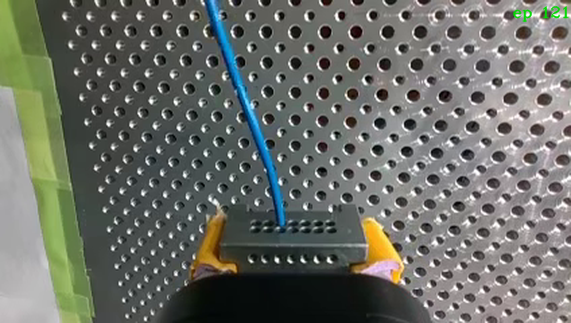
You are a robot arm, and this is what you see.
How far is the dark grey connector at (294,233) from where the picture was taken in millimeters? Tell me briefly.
112mm from the camera.
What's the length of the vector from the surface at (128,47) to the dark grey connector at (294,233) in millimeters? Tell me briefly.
246mm
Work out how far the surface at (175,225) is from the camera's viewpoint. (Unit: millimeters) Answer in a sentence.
It's roughly 354mm from the lens.
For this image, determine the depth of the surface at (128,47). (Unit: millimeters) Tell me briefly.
Maybe 298mm.
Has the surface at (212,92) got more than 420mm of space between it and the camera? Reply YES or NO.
NO
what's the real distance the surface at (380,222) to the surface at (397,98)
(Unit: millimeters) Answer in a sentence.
My estimate is 97mm.
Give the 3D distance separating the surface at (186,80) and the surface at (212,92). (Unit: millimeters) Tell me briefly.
Best guess: 20mm.
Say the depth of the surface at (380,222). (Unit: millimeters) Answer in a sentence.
The camera is 315mm from the surface at (380,222).
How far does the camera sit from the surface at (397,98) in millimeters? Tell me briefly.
Depth: 276mm.
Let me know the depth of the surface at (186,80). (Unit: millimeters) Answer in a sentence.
I'd estimate 300mm.
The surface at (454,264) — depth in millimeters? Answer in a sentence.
The camera is 317mm from the surface at (454,264).
